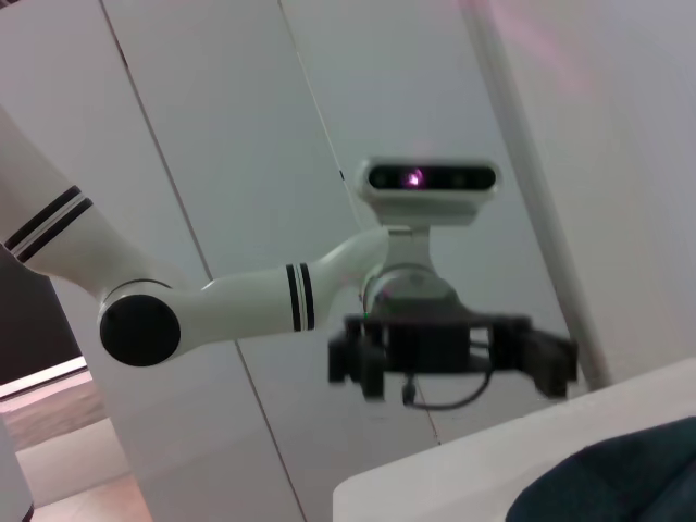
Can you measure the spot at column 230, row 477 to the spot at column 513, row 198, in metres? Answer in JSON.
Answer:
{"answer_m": 0.886}
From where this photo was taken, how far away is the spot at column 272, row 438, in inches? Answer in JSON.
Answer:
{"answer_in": 59.5}
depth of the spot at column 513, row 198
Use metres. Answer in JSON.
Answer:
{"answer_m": 1.304}
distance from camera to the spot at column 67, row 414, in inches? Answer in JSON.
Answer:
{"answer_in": 138.8}
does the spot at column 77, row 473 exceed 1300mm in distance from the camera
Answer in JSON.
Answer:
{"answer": true}
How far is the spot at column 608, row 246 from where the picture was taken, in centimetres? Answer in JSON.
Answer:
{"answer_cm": 108.3}
